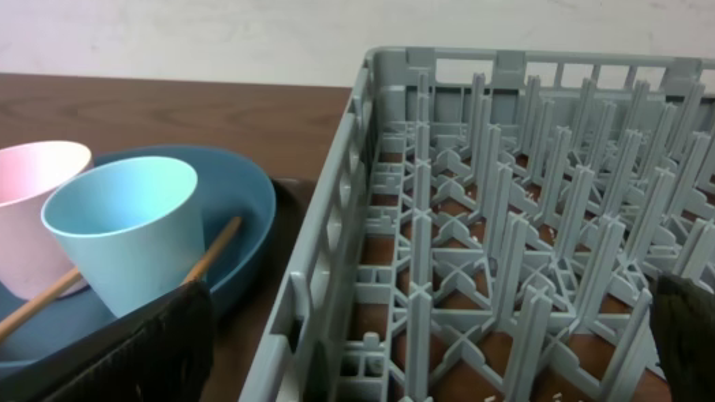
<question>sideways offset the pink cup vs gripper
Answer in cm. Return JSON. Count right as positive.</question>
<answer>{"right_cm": -26.0}</answer>
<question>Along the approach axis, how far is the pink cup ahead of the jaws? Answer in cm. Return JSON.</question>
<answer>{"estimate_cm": 18.9}</answer>
